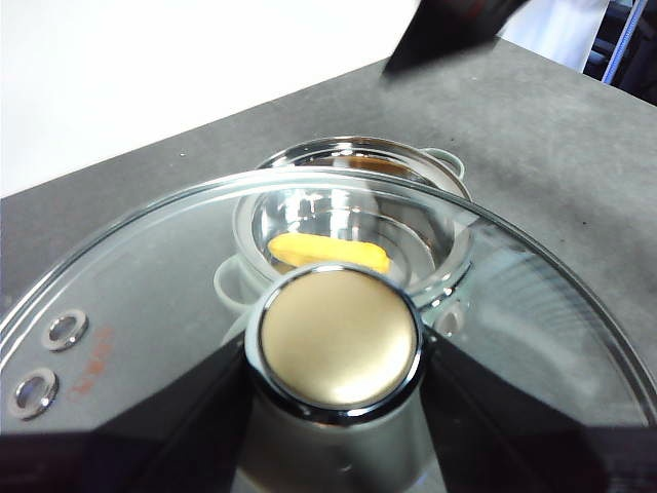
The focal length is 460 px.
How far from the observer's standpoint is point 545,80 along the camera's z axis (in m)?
0.899

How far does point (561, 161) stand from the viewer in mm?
726

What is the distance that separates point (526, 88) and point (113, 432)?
3.122 ft

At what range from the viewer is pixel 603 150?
744 mm

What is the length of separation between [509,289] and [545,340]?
0.085 ft

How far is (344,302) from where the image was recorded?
115 millimetres

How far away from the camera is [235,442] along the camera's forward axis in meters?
0.108

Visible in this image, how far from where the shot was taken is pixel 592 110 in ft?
2.701

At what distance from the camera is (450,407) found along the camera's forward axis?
0.099m

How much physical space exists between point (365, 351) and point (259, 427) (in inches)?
1.34

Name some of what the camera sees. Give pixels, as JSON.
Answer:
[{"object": "corn", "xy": [329, 253]}, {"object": "glass lid", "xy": [155, 298]}]

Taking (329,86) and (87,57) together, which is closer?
(87,57)

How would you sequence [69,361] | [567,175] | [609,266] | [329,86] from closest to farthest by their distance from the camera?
[69,361]
[609,266]
[567,175]
[329,86]

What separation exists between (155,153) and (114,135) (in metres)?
0.064

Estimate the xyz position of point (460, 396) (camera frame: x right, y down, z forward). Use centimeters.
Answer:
(2.5, 3.0, 9.3)

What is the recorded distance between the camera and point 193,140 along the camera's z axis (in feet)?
2.575

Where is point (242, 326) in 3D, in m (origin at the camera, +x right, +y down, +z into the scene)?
(-0.036, 0.031, 0.181)

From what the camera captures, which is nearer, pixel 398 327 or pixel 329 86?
pixel 398 327
